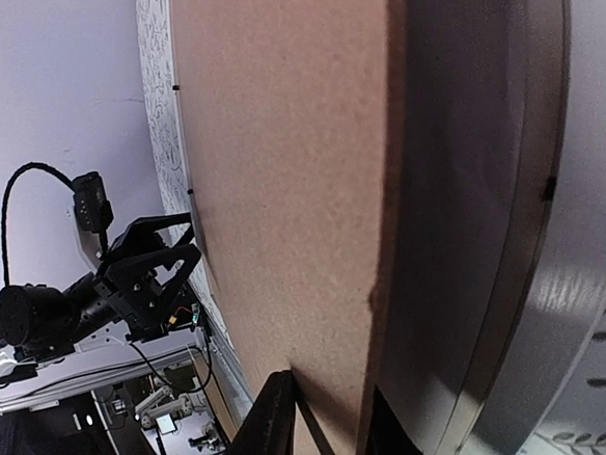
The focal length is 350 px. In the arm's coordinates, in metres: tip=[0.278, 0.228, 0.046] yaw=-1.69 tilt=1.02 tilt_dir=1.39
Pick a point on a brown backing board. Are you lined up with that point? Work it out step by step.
Brown backing board: at (287, 44)
Spot straight below the gripper: (417, 331)
Offset right in the image ≈ -0.008 m
Offset up in the image ≈ 0.088 m
Image right, in the arm's axes = (cos(yaw), sin(yaw)) = (cos(-1.69), sin(-1.69)) = (-0.119, -0.993)
Image up, in the arm's axes = (-sin(yaw), cos(yaw)) = (0.993, -0.119)
Move = offset right × image right + offset up × image up = -0.008 × (-0.119, -0.993) + 0.088 × (0.993, -0.119) = (0.088, -0.003) m
New position = tip + move = (0.278, 0.228) + (0.088, -0.003) = (0.366, 0.225) m
Length of the move = √(0.088² + (-0.003)²) = 0.088 m
Lined up (within 0.02 m)? 0.088 ≥ 0.02, so no
